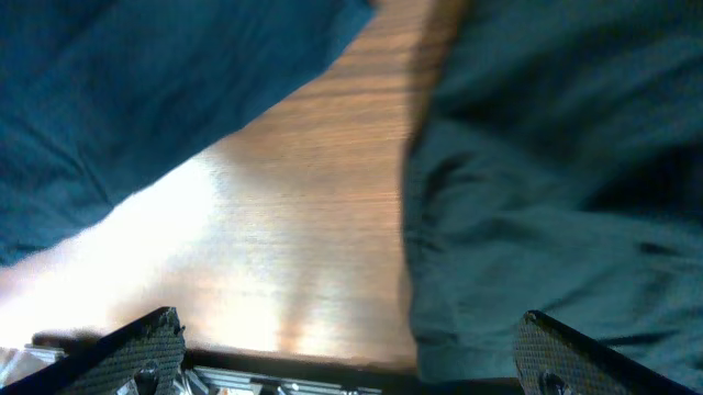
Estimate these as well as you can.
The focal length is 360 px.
In the tool frame, what is the left/right and up/down move toward the cloth at (553, 193)? Give it in cm. Answer in a sentence. The end effector points straight at the cloth at (553, 193) after shifting 9.7cm to the right and 0.2cm up.
Where along the depth axis is the cloth at (553, 193), counting from the camera? Give it in cm. Answer in a sentence. Judging by eye, the cloth at (553, 193) is 16.9cm from the camera.
